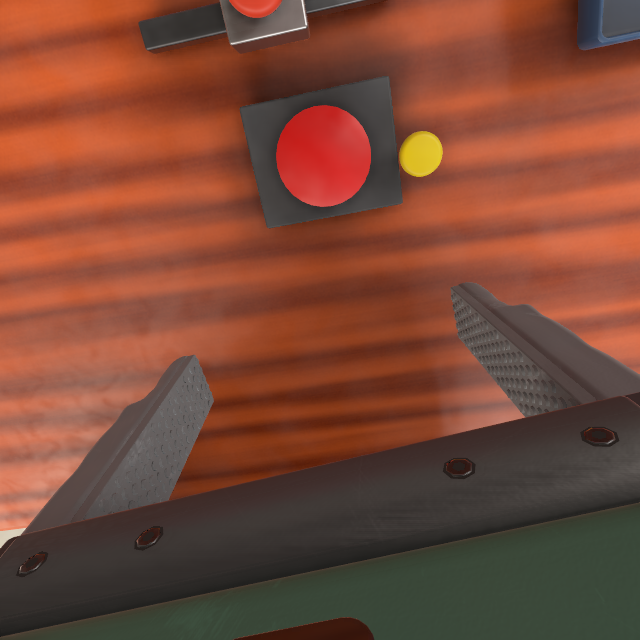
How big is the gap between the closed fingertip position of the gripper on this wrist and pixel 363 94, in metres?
0.21

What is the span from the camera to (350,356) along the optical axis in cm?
41.3

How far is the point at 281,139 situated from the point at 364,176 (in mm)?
64

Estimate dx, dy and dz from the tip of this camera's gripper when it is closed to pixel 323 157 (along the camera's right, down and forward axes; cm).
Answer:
(0.0, -12.5, 11.6)

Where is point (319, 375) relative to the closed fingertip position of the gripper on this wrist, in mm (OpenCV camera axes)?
(-3, 43, 237)

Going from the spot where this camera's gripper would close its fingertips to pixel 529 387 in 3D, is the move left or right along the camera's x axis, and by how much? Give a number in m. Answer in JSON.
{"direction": "right", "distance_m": 0.052}

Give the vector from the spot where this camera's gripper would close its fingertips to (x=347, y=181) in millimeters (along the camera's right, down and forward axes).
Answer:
(17, -111, 125)

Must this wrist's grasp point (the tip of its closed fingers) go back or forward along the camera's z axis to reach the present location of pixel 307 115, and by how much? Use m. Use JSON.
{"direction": "forward", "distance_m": 0.111}

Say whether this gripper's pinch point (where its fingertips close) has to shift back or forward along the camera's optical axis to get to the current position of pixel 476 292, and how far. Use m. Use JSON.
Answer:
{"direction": "back", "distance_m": 0.025}

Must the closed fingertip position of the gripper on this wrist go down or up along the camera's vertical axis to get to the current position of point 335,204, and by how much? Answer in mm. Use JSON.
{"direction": "up", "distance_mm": 97}

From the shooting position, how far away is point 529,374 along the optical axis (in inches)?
4.38

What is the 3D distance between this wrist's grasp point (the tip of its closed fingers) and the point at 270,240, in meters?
0.21

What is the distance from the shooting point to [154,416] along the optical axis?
14.0 centimetres

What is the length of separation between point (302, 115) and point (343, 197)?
62 millimetres

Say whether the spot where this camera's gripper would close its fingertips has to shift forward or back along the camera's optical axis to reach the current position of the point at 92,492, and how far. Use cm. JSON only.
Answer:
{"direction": "back", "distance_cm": 7.8}

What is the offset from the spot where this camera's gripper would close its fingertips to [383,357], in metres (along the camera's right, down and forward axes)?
(0.058, 0.025, 0.228)

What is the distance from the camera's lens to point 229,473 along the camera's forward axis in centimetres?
47.3

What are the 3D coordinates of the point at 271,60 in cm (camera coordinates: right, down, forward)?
(-3.6, -19.3, 32.0)

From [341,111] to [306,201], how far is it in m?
0.07

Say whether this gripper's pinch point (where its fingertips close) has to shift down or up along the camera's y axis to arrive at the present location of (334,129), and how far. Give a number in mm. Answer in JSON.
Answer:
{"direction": "up", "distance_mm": 143}
